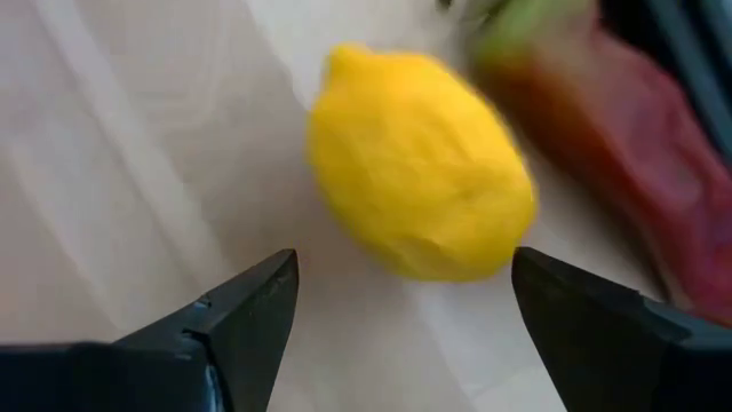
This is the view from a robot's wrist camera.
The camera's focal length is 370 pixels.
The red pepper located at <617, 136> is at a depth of 9 centimeters.
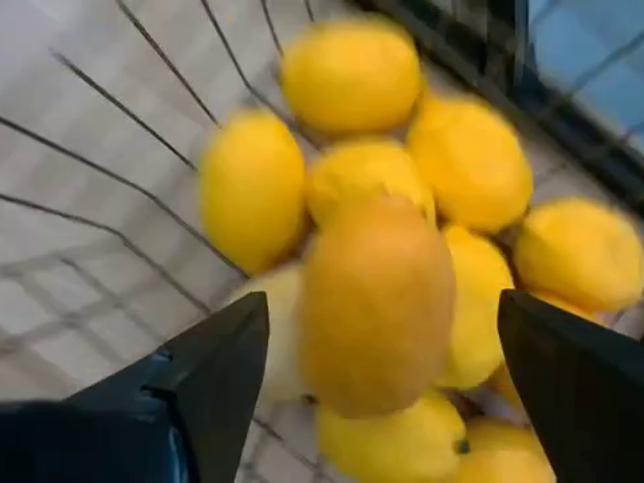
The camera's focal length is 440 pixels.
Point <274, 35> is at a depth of 23 centimeters.
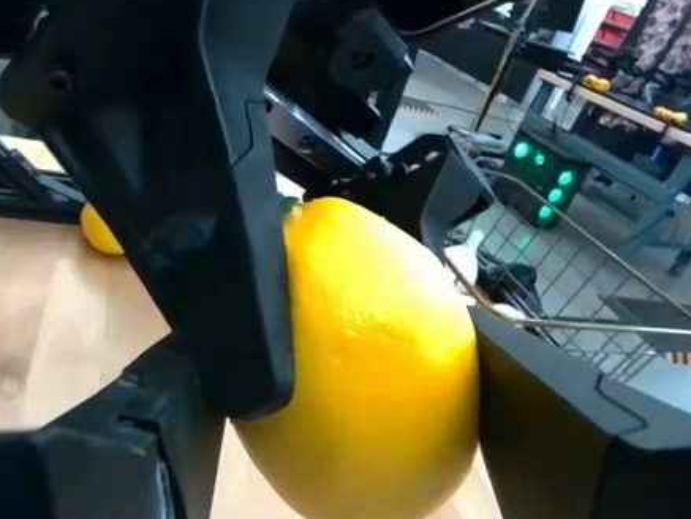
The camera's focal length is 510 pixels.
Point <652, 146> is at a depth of 312 centimeters.
